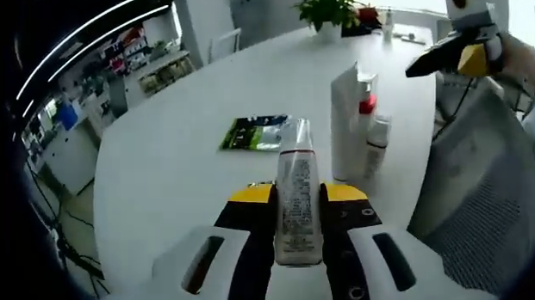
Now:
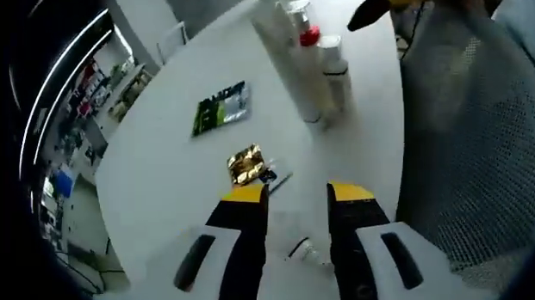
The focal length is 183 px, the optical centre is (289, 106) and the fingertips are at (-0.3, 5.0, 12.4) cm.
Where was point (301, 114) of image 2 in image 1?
[333, 171]
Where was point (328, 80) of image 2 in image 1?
[369, 149]
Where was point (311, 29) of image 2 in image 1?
[369, 99]
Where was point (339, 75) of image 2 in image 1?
[379, 147]
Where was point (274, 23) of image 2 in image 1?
[347, 89]
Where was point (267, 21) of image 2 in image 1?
[343, 86]
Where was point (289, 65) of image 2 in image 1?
[342, 125]
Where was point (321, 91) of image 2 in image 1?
[359, 157]
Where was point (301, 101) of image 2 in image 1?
[340, 162]
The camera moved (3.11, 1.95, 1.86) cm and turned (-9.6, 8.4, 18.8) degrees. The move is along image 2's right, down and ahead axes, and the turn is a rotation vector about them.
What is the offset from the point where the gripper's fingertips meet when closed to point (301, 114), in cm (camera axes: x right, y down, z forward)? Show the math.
In image 1: (333, 171)
Lens distortion: too large to triangulate
Depth ~ 23.0 cm
Right of the camera = (x - centre x) * depth / focal length = (301 - 289) * 23.0 / 183 = 1.5 cm
Down from the camera = (y - centre y) * depth / focal length = (114 - 106) * 23.0 / 183 = 1.0 cm
From the fingertips = (right, down, depth) - fingertips = (1.5, 1.0, 23.0) - (-0.3, 5.0, 12.4) = (1.8, -4.0, 10.6) cm
Between the fingers? no
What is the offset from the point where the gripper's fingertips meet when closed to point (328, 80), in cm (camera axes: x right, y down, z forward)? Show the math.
In image 1: (369, 149)
Lens distortion: too large to triangulate
Depth ~ 22.0 cm
Right of the camera = (x - centre x) * depth / focal length = (328 - 289) * 22.0 / 183 = 4.7 cm
Down from the camera = (y - centre y) * depth / focal length = (80 - 106) * 22.0 / 183 = -3.1 cm
From the fingertips = (right, down, depth) - fingertips = (4.7, -3.1, 22.0) - (-0.3, 5.0, 12.4) = (5.0, -8.1, 9.6) cm
Between the fingers? no
